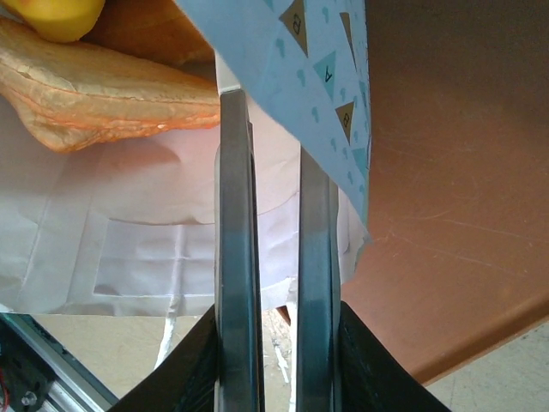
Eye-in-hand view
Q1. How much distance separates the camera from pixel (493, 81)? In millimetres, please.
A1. It's roughly 215 millimetres from the lens.

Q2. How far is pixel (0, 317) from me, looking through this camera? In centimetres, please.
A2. About 37.5 centimetres.

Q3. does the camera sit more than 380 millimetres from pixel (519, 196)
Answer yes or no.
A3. no

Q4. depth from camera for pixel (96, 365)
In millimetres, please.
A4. Close to 345 millimetres.

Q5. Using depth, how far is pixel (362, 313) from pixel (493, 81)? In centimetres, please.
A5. Close to 18.2 centimetres.

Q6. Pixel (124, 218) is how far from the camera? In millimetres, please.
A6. 257 millimetres.

